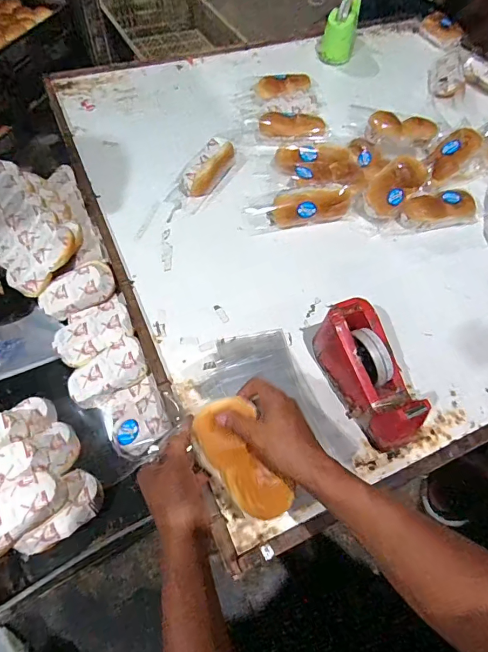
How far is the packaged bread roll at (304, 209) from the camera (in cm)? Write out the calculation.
Edges: (242, 217), (354, 198)
Actual size ≈ 22.0 cm
Size in the image = sqrt((354 - 242)^2 + (217 - 198)^2) = 114 px
Focal length ≈ 410 px
Distance = focal length * actual size / size in the image = 410 * 22.0 / 114 = 79.1 cm
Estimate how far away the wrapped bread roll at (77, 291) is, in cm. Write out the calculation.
Edges: (39, 308), (112, 273)
Actual size ≈ 15.1 cm
Size in the image = sqrt((112 - 39)^2 + (308 - 273)^2) = 81 px
Distance = focal length * actual size / size in the image = 410 * 15.1 / 81 = 76.4 cm
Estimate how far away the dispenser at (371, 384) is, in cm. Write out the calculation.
Edges: (331, 306), (410, 442)
Actual size ≈ 22.8 cm
Size in the image = sqrt((410 - 331)^2 + (442 - 306)^2) = 157 px
Distance = focal length * actual size / size in the image = 410 * 22.8 / 157 = 59.5 cm
